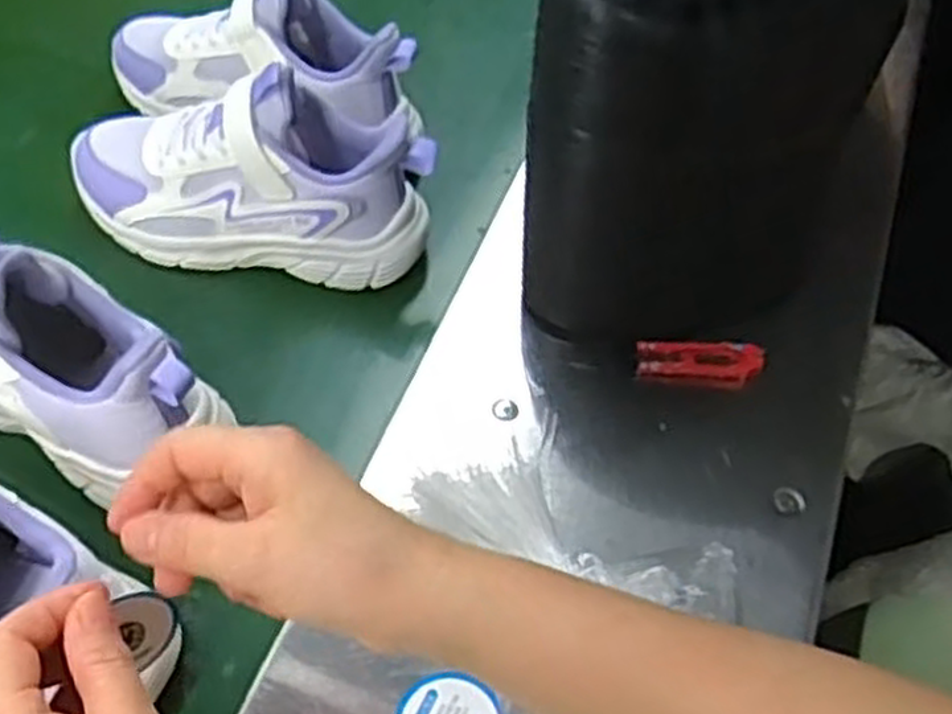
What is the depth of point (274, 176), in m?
0.55
